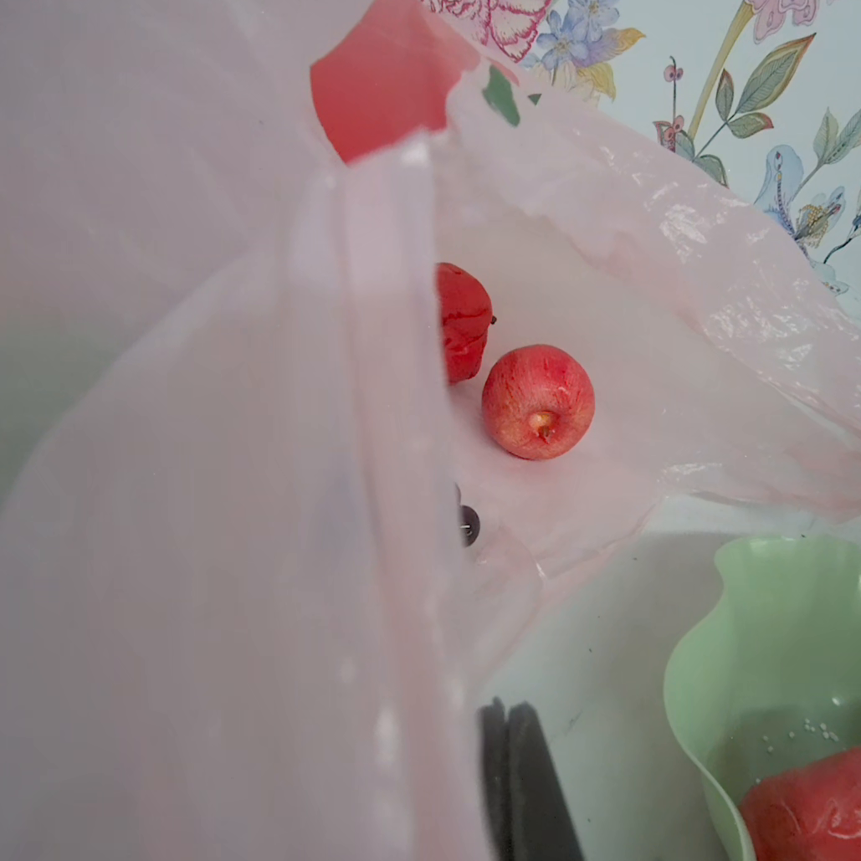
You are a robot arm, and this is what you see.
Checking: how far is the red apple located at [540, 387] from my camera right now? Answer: 296 mm.
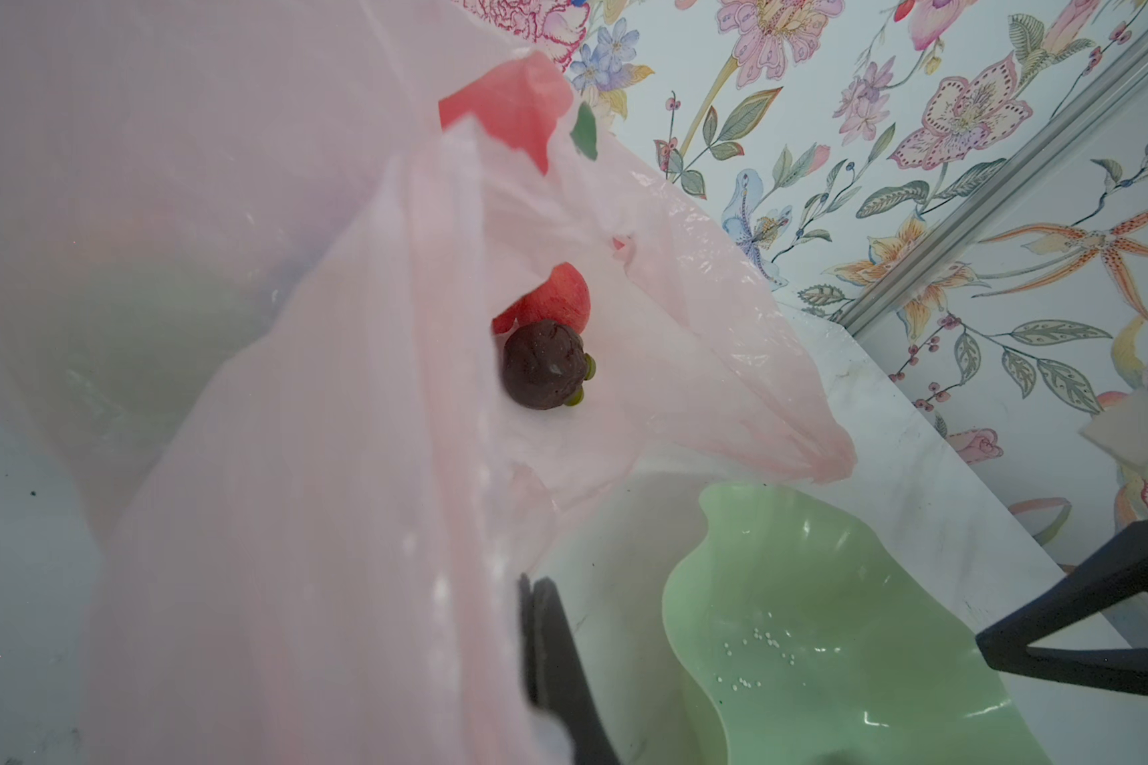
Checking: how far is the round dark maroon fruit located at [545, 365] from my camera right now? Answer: 288 mm.
